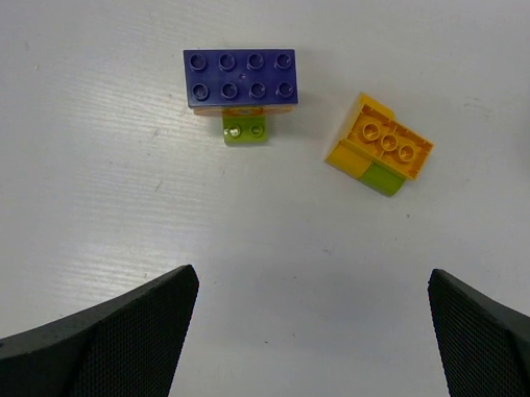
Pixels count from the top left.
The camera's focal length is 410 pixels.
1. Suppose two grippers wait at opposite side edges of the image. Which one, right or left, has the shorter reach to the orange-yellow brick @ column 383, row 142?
right
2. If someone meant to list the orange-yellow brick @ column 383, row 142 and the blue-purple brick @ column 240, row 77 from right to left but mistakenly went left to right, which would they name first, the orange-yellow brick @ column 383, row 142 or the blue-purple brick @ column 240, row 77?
the blue-purple brick
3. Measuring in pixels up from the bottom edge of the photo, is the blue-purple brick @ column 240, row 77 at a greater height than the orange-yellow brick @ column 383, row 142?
yes
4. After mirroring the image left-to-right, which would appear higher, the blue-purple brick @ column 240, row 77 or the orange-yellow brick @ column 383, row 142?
the blue-purple brick
